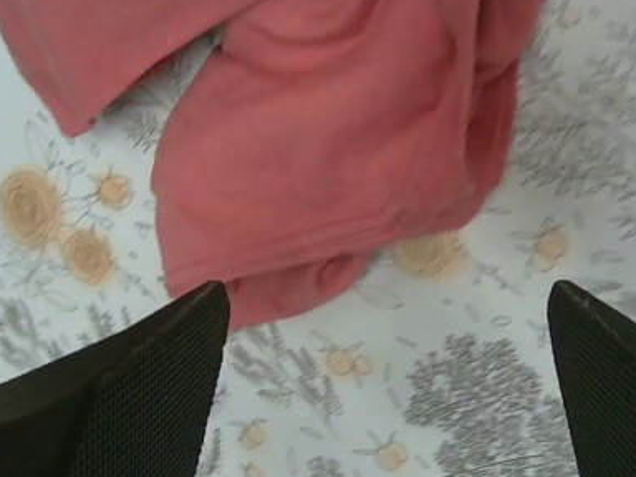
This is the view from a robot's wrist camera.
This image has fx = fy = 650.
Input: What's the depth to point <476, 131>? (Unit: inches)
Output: 9.3 inches
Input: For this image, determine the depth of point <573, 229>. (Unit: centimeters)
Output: 23.9 centimeters
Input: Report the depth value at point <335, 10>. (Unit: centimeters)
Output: 22.5 centimeters
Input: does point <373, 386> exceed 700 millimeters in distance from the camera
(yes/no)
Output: no
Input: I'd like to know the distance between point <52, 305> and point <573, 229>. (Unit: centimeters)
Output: 26.2 centimeters
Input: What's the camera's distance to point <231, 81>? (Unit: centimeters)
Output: 25.3 centimeters
